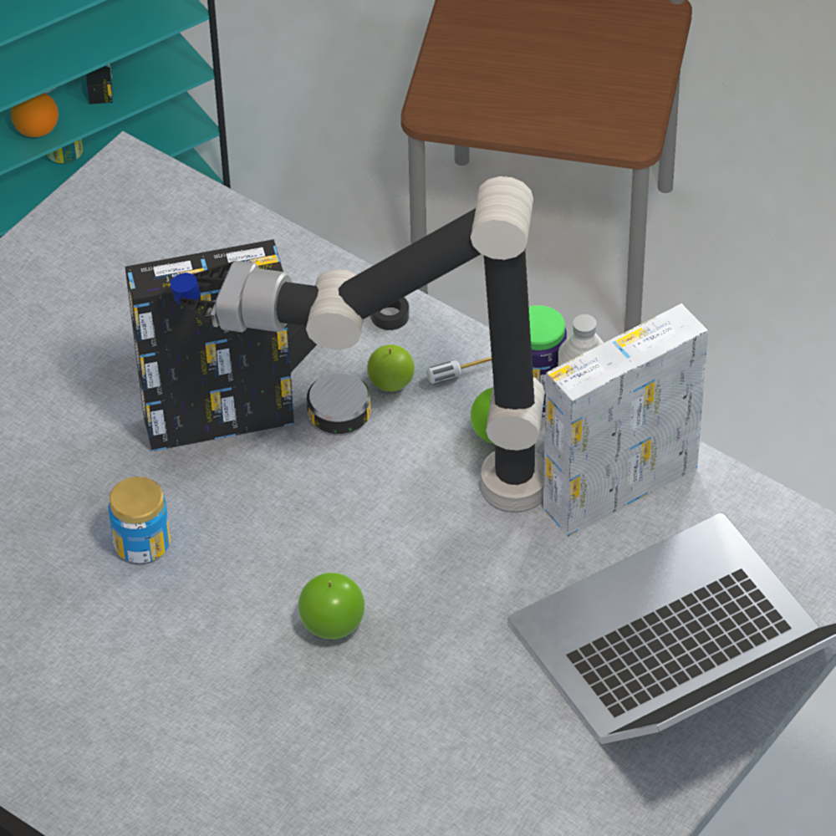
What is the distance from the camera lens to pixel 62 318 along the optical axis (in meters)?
4.33

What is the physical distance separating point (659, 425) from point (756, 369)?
4.986 ft

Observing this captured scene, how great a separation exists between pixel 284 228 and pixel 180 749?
0.89 meters

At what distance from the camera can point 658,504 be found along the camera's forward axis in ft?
13.45

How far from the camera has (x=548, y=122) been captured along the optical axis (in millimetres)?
5256

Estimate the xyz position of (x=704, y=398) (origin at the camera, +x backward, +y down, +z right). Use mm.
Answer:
(-5463, -34, 494)

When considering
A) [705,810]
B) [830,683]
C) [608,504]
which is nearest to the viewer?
[705,810]

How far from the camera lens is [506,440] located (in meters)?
4.00

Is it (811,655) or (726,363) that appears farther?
(726,363)

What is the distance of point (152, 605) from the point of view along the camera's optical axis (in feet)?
13.14

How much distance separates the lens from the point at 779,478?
5.34m

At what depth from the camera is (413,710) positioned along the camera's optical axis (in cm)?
389.3

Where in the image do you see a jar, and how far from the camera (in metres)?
(139, 520), 3.982 metres

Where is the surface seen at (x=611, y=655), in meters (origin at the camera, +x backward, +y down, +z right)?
(-3.926, 0.295, 0.240)

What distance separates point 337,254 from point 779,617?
2.821ft

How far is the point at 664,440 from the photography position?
13.270 feet

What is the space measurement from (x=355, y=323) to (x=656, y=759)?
64.3 cm

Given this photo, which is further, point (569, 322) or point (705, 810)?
point (569, 322)
